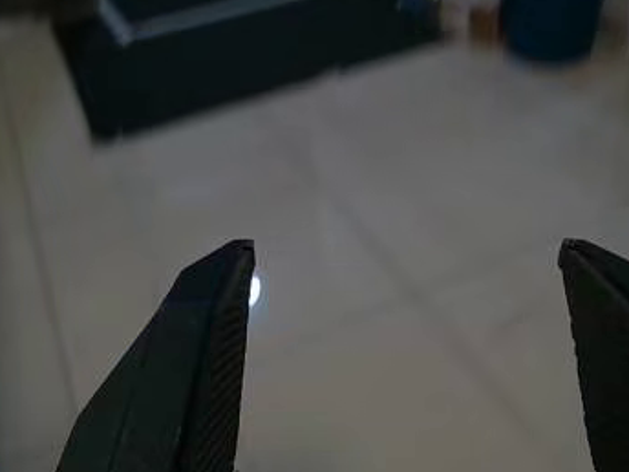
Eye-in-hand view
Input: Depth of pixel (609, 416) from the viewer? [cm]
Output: Depth: 9.0 centimeters.
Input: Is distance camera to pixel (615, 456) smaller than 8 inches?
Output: Yes.
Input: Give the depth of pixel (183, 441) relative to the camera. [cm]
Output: That's 7.3 centimeters.
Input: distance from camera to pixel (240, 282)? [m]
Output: Approximately 0.099 meters.
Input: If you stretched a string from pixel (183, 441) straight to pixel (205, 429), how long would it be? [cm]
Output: Around 0.5 centimeters.
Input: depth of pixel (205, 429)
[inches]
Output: The depth is 3.1 inches.
